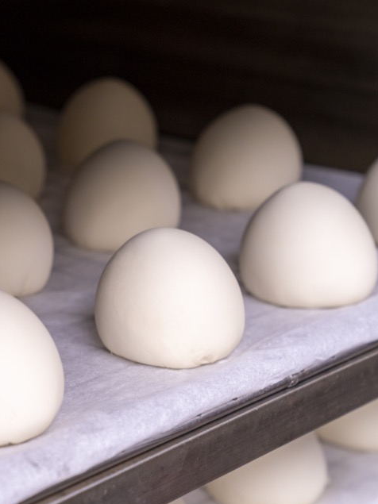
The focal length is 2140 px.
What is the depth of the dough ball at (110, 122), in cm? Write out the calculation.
Edge pixels: (57, 130), (157, 129)
Real size ≈ 5.7 cm
Size in the image = √((157 - 57)² + (130 - 129)²) = 100 px
Depth = focal length · real size / size in the image = 2140 · 5.7 / 100 = 122.0 cm
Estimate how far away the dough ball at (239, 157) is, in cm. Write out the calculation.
Edge pixels: (190, 164), (303, 164)
Real size ≈ 6.0 cm
Size in the image = 303 - 190 = 113 px
Depth = focal length · real size / size in the image = 2140 · 6.0 / 113 = 113.6 cm
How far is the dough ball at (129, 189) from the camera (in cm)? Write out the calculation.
Edge pixels: (64, 203), (181, 203)
Real size ≈ 5.9 cm
Size in the image = 181 - 64 = 117 px
Depth = focal length · real size / size in the image = 2140 · 5.9 / 117 = 107.9 cm
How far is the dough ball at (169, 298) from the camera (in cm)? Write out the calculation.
Edge pixels: (95, 298), (243, 298)
Real size ≈ 6.4 cm
Size in the image = 243 - 95 = 148 px
Depth = focal length · real size / size in the image = 2140 · 6.4 / 148 = 92.5 cm
